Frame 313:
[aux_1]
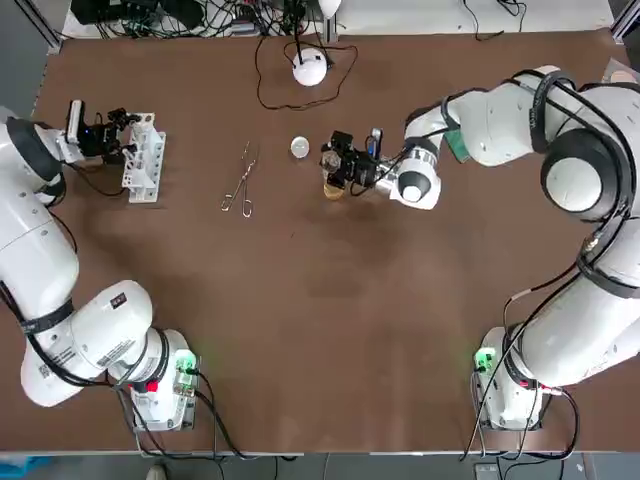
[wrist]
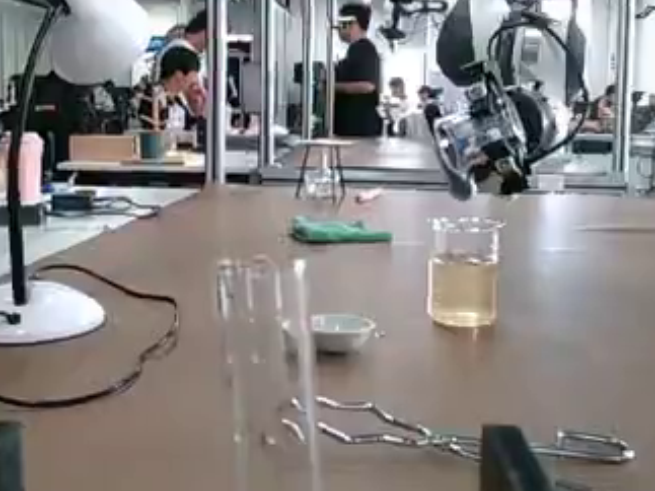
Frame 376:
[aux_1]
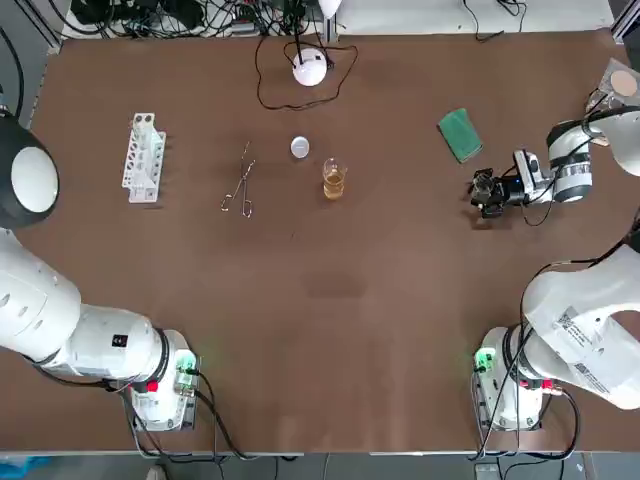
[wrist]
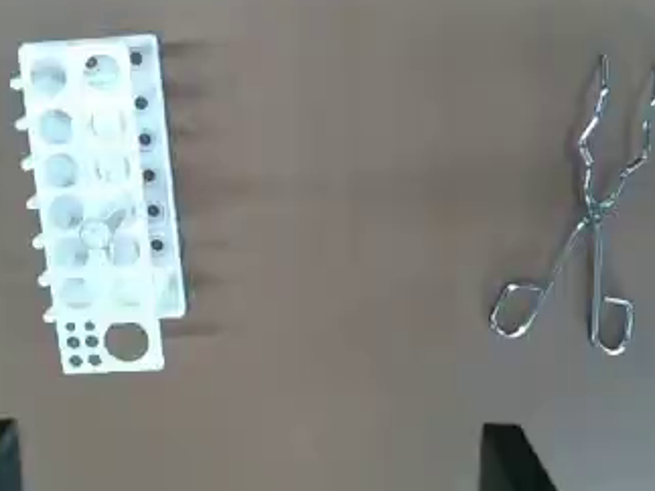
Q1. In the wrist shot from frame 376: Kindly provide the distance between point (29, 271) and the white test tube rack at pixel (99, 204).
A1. 0.153 meters or so.

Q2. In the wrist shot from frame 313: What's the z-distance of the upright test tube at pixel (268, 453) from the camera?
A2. It's 0.428 meters away.

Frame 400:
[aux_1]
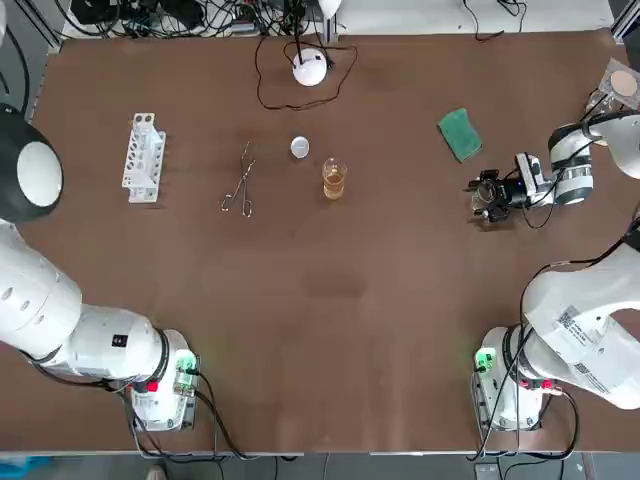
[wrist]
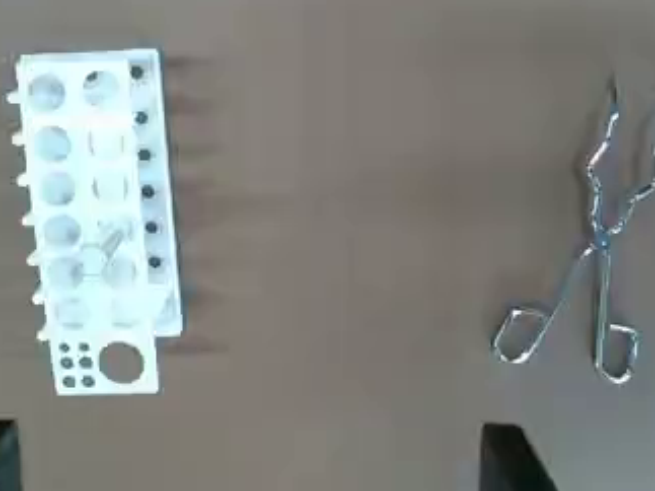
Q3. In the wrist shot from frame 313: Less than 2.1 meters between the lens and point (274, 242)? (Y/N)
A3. Y

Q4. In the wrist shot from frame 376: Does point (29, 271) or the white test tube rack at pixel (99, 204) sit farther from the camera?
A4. Point (29, 271) lies farther out.

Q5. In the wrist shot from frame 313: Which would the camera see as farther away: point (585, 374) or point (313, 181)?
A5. That would be point (313, 181).

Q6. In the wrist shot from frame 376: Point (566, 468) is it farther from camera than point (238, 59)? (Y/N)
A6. Y

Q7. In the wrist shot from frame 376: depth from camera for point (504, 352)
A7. Roughly 0.647 meters from the viewpoint.

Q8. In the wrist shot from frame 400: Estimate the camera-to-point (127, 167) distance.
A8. 0.493 meters, roughly.

